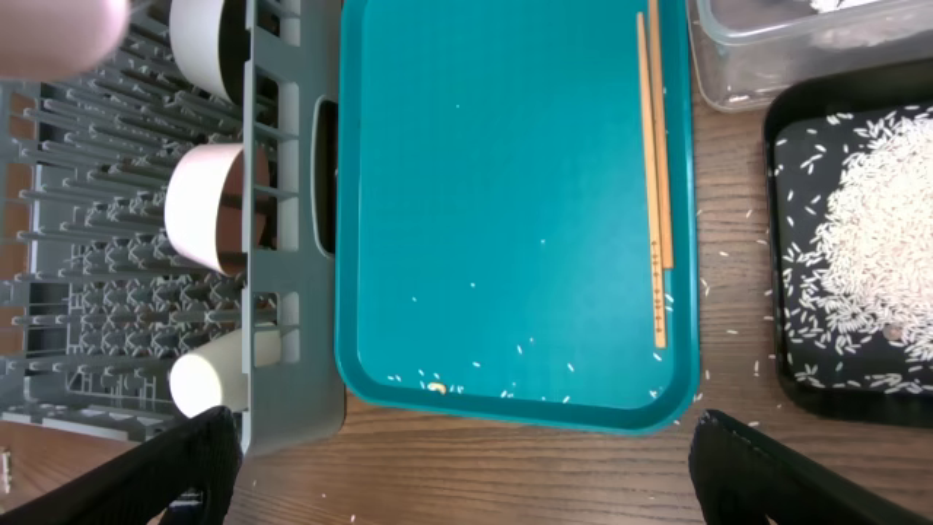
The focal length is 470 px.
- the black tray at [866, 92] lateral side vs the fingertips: Right
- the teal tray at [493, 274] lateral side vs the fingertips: Right
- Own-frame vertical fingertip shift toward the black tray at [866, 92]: Up
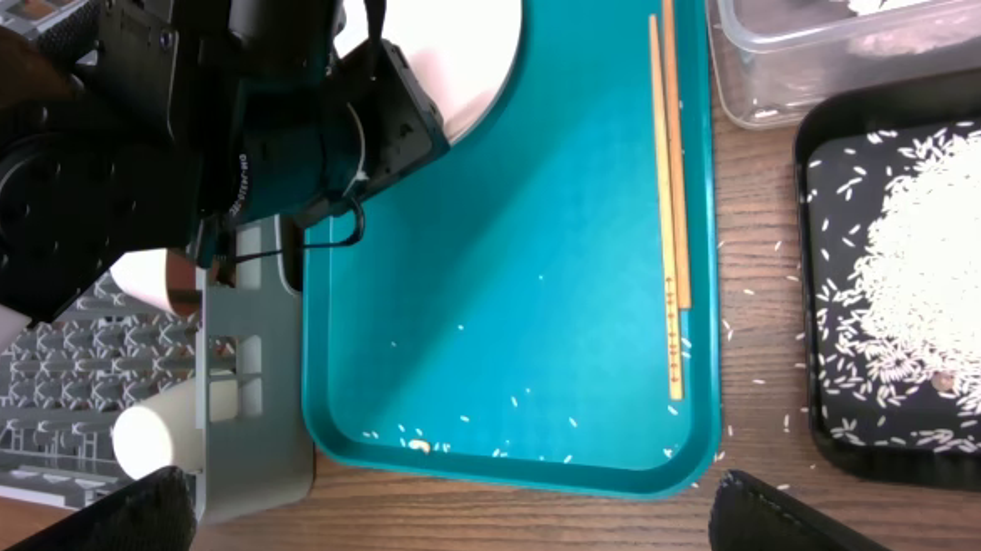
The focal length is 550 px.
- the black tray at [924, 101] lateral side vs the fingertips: Right
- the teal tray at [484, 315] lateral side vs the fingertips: Right
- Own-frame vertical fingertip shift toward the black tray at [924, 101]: Up
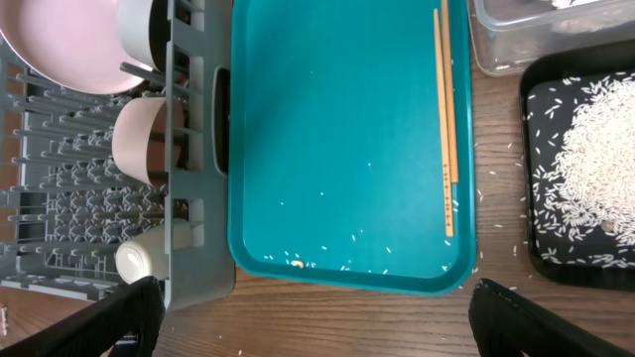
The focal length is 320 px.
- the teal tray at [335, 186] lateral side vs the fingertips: Right
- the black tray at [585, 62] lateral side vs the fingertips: Right
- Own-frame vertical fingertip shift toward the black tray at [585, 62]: Up
